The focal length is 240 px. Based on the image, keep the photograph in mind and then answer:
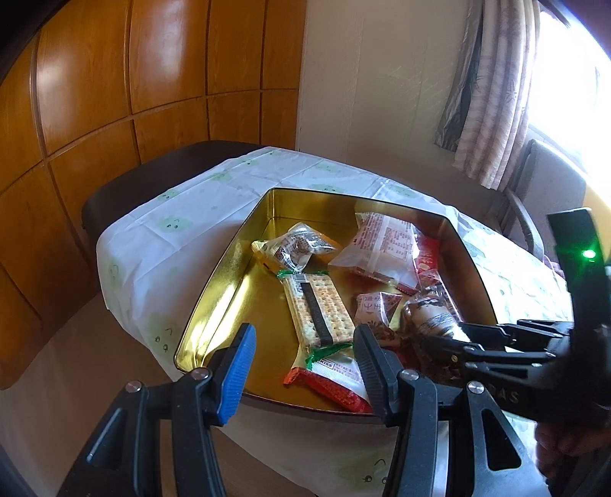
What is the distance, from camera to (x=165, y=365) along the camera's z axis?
0.192 m

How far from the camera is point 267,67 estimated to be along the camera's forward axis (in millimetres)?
998

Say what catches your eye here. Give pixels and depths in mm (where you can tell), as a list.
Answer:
- chair (535, 199)
- cracker pack (319, 310): 200 mm
- curtain (493, 96)
- gold tin (225, 291): 233 mm

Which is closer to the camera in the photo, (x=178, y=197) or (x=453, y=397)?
(x=453, y=397)

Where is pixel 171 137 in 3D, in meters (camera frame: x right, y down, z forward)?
(-0.590, -0.578, 0.811)

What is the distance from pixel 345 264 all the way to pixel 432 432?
0.214 metres

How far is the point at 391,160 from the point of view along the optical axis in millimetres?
1296

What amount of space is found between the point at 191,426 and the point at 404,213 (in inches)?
13.54

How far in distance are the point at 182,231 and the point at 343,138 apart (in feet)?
4.650

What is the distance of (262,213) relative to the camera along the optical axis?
31.0 centimetres

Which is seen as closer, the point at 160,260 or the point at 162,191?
the point at 160,260

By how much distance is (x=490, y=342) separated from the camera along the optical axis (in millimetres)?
146

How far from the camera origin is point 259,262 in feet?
0.933

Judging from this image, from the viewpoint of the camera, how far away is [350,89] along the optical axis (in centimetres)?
115.2

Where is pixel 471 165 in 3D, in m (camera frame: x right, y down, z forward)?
(0.787, -0.470, 0.814)

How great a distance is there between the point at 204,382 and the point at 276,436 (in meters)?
0.126

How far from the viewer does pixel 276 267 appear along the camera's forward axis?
0.258 meters
